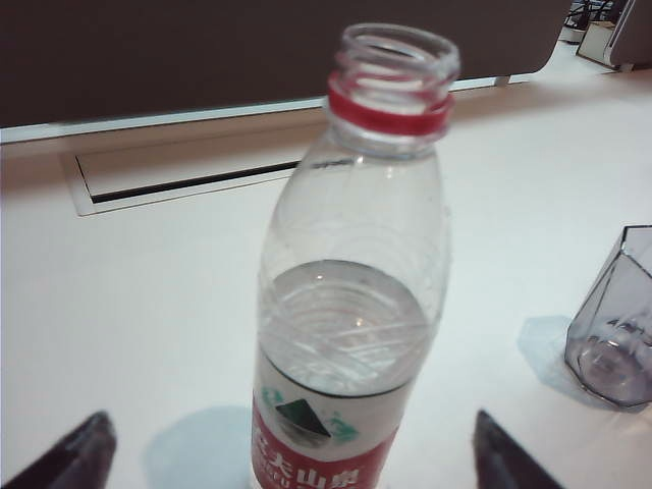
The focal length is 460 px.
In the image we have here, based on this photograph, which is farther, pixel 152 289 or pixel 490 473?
pixel 152 289

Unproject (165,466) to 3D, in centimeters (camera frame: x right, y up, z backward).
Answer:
(-8.9, -11.6, -24.4)

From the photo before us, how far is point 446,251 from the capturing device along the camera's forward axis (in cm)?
42.2

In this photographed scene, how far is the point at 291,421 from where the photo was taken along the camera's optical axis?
161 millimetres

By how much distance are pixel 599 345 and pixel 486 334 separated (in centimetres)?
7.3

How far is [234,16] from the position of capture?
497 mm

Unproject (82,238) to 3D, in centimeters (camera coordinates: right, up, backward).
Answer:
(-20.4, 0.6, -37.5)

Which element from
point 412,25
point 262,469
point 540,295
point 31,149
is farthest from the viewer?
point 412,25

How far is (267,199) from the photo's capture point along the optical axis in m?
0.453

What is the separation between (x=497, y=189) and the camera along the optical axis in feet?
1.716

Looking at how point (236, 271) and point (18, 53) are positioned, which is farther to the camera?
point (18, 53)

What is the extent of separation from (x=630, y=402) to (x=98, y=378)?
0.340 meters

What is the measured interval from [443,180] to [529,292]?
18.1cm

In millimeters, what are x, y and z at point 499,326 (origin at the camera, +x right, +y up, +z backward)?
(126, -62, -354)

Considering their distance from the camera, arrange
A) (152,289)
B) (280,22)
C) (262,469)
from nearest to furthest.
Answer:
(262,469) → (152,289) → (280,22)

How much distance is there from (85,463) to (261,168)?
439mm

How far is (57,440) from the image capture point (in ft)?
0.813

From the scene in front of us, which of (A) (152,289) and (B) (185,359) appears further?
(A) (152,289)

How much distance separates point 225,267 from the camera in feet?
1.210

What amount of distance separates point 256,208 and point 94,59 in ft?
0.713

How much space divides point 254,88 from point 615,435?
500 mm

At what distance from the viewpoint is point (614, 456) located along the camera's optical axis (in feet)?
0.911

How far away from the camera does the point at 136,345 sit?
30.1 centimetres
